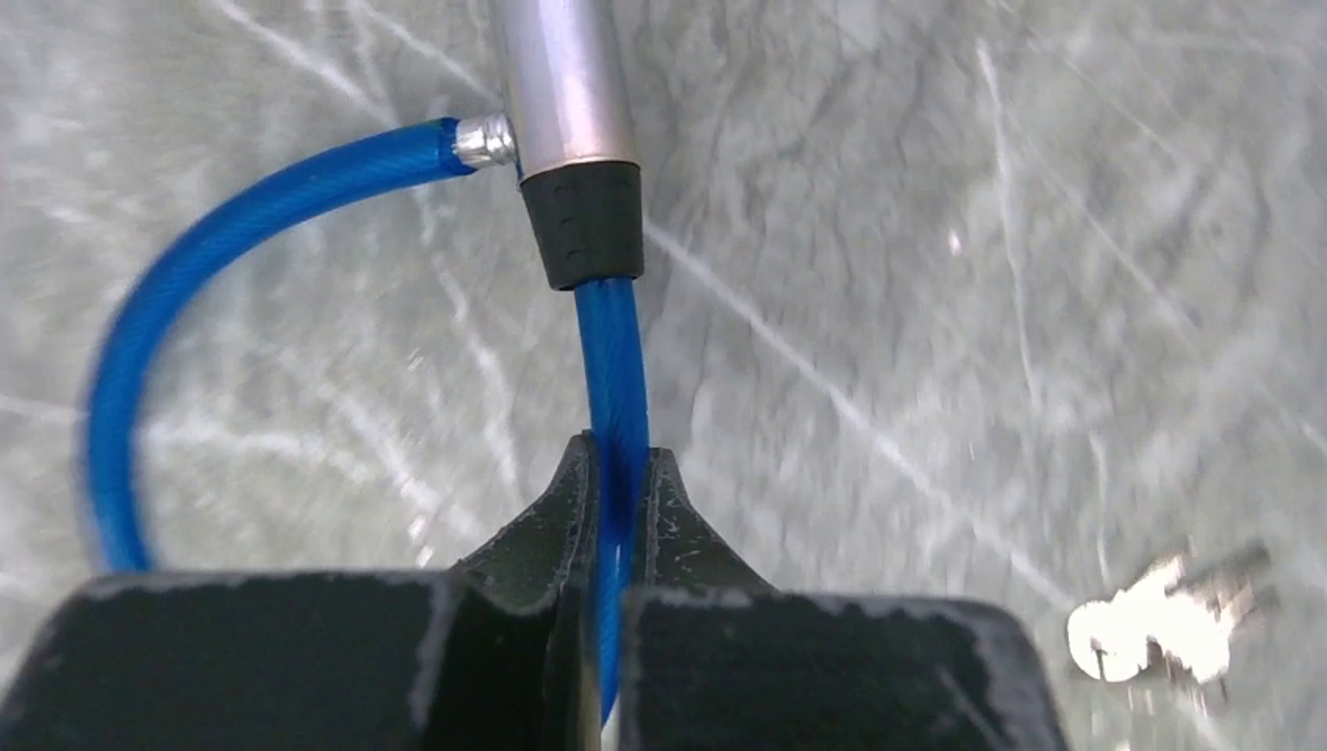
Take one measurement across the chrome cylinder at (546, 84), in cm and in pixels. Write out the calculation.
True size ≈ 2.3 cm
Endpoints: (504, 91), (622, 73)
Apparent size = √((622 - 504)² + (91 - 73)²) = 119 px
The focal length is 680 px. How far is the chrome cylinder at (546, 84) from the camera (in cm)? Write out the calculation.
Depth = focal length · true size / apparent size = 680 · 2.3 / 119 = 13.1 cm
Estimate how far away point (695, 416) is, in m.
0.191
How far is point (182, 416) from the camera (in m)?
0.208
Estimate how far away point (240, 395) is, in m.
0.203
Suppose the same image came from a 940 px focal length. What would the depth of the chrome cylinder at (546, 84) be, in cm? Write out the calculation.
Depth = focal length · true size / apparent size = 940 · 2.3 / 119 = 18.2 cm
